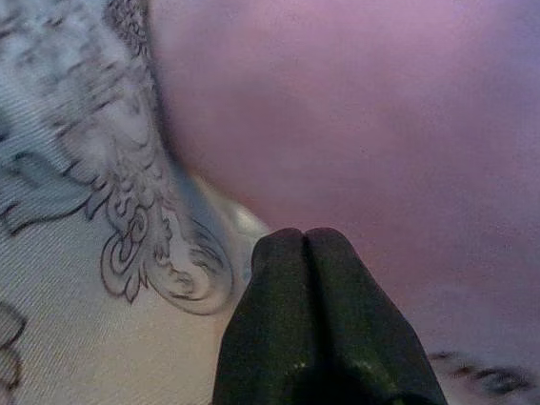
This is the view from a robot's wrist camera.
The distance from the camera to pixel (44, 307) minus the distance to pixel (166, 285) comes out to -0.058 m.
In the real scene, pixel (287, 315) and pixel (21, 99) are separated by 0.092 m, point to point.
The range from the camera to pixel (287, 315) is 0.063 m.
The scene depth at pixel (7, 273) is 0.090 m.
